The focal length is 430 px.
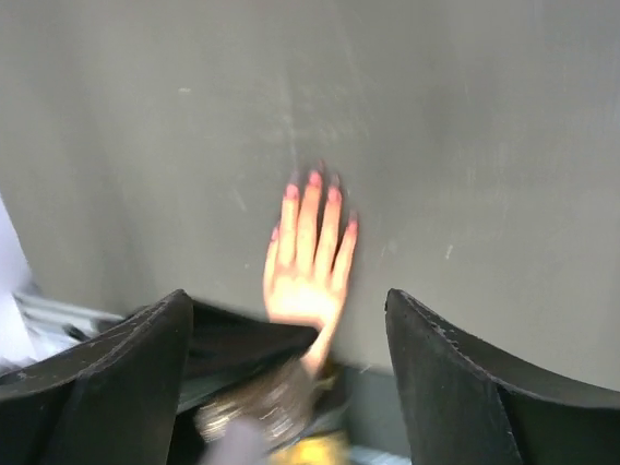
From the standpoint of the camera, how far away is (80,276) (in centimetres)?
60.7

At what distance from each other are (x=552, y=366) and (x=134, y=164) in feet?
1.478

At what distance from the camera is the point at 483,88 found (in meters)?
0.295

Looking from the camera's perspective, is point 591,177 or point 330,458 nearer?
point 591,177

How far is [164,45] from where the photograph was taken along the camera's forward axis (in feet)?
1.298

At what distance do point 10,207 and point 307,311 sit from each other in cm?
51.4

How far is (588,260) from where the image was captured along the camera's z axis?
1.001 ft

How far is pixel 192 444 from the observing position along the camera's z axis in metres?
0.151

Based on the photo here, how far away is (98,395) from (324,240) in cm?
30.3

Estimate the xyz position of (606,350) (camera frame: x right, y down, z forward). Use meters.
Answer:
(0.224, 0.089, 0.323)

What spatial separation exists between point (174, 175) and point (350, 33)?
0.772ft

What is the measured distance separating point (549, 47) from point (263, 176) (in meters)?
0.242

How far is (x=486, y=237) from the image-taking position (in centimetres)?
33.1

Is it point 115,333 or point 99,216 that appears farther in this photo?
point 99,216

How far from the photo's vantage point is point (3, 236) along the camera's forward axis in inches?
27.10

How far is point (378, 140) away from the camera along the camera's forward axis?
1.118 feet

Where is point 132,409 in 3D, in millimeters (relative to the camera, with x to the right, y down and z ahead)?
(-39, 39, 92)

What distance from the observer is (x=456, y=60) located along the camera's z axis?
0.295m

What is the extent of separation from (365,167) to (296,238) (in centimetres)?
8.6

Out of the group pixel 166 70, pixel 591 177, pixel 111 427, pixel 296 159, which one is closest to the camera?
pixel 111 427

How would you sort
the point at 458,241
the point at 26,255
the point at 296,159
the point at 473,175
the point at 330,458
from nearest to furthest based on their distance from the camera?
1. the point at 473,175
2. the point at 458,241
3. the point at 296,159
4. the point at 330,458
5. the point at 26,255

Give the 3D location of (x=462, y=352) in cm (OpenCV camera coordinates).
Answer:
(3.2, 2.5, 9.1)

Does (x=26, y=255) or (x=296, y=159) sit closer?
(x=296, y=159)
